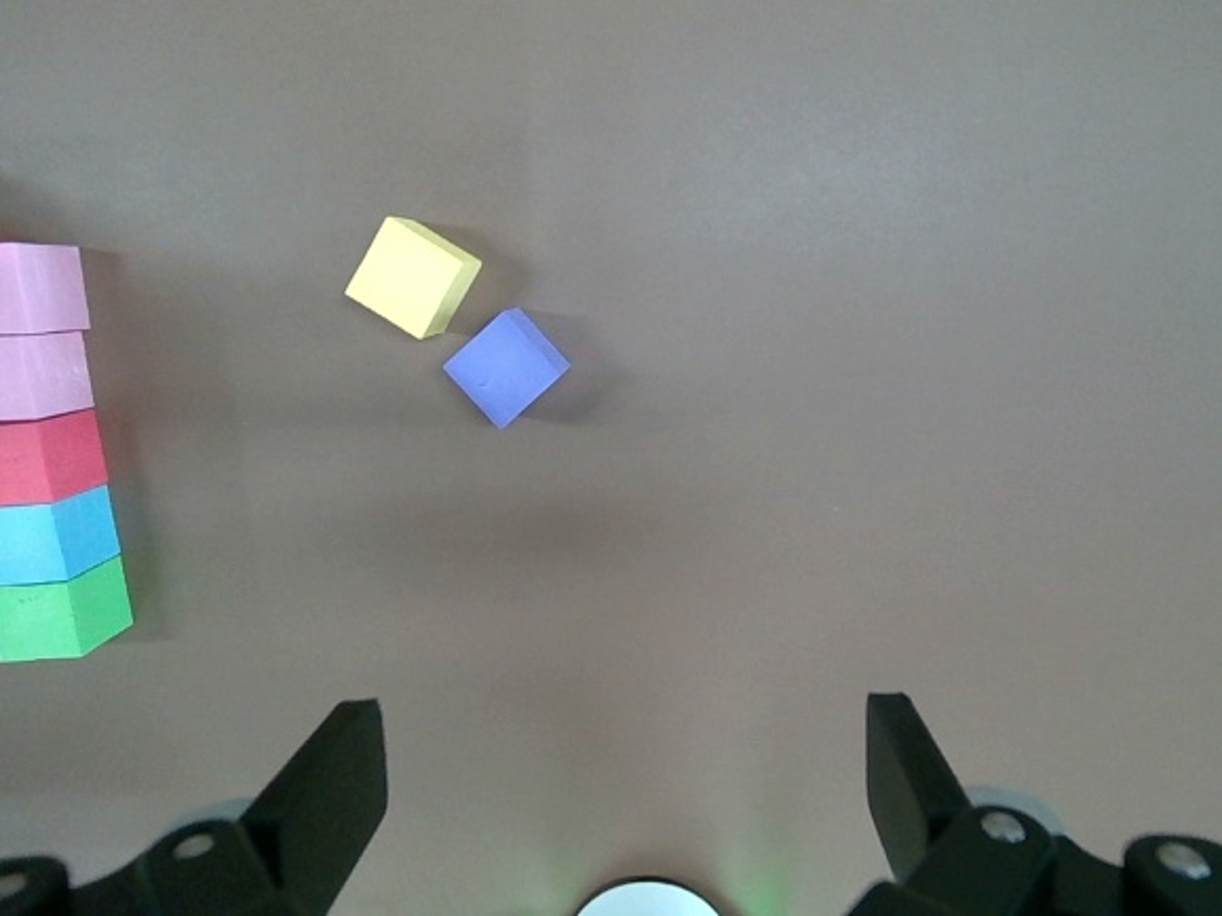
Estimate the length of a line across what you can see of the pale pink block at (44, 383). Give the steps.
Physical span: about 5.8 cm
Edges: (41, 336), (47, 416)
Span in pixels = sqrt((47 - 41)^2 + (416 - 336)^2) = 80 px
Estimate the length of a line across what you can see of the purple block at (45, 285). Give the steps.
Physical span: about 6.2 cm
Edges: (45, 245), (45, 332)
Span in pixels = 332 - 245 = 87 px
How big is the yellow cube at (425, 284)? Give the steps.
Physical span: about 6.9 cm
Edges: (368, 252), (458, 303)
Span in pixels = sqrt((458 - 368)^2 + (303 - 252)^2) = 103 px
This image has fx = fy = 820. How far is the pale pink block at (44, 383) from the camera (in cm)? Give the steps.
Depth = focal length * physical span / span in pixels = 820 * 5.8 / 80 = 59.5 cm
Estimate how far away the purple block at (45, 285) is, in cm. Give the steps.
Depth = focal length * physical span / span in pixels = 820 * 6.2 / 87 = 58.4 cm
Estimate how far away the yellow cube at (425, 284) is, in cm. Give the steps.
Depth = focal length * physical span / span in pixels = 820 * 6.9 / 103 = 54.9 cm
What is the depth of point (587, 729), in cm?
68.4
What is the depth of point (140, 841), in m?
0.704
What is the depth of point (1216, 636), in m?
0.669
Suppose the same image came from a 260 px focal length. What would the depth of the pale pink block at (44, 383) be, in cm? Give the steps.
Depth = focal length * physical span / span in pixels = 260 * 5.8 / 80 = 18.9 cm
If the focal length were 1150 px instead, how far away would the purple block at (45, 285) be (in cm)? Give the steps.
Depth = focal length * physical span / span in pixels = 1150 * 6.2 / 87 = 82.0 cm
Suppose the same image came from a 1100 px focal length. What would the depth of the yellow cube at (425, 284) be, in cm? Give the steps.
Depth = focal length * physical span / span in pixels = 1100 * 6.9 / 103 = 73.7 cm
